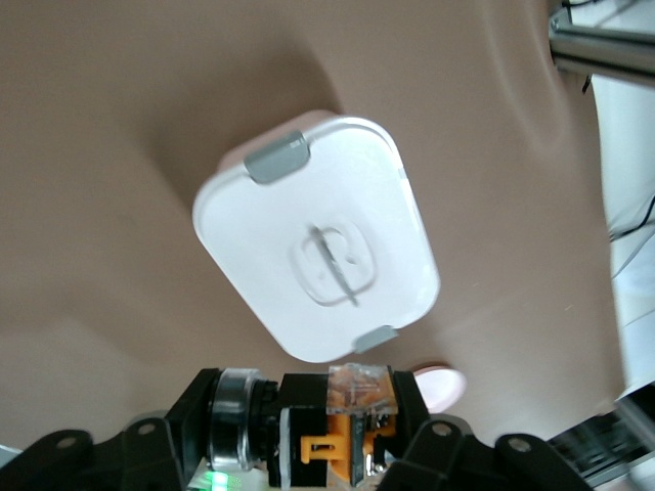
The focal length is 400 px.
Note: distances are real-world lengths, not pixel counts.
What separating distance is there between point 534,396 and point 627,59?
0.936 metres

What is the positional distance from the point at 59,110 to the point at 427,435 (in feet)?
1.778

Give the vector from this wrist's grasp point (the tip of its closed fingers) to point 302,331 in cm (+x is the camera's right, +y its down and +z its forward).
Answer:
(-2.8, 4.9, 37.5)

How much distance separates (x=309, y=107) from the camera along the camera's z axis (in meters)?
0.530

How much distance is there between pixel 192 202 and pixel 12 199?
221 mm

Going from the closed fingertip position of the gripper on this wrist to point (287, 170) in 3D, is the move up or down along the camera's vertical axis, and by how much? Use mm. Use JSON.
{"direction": "up", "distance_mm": 143}

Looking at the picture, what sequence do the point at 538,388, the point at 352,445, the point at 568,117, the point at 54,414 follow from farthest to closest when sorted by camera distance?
1. the point at 538,388
2. the point at 54,414
3. the point at 568,117
4. the point at 352,445

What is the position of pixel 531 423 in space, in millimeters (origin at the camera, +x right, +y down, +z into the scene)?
(608, 528, 1191)

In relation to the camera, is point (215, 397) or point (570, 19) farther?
point (570, 19)

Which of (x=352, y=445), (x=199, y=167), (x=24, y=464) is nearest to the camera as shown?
(x=24, y=464)

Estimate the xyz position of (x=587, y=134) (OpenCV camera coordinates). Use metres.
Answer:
(0.425, -0.191, 0.650)

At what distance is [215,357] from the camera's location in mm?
736

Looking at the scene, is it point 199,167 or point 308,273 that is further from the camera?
point 199,167

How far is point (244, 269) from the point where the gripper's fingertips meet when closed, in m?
0.313

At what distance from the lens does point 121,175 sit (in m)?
0.522

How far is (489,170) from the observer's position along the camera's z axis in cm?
64.5

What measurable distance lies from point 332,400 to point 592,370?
1.242m

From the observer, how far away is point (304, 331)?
21.26 inches

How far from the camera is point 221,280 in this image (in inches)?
25.45

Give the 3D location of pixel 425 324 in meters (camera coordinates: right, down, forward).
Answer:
(0.196, 0.156, 0.822)

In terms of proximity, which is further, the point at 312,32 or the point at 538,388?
the point at 538,388

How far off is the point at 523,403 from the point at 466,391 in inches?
9.42

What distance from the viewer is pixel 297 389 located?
0.136 metres

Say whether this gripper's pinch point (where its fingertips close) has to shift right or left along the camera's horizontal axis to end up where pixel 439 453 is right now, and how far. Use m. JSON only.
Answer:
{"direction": "right", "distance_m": 0.038}

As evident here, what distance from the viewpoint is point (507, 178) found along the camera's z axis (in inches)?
26.04

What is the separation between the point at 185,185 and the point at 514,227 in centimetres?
57.0

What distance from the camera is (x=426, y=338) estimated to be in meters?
0.847
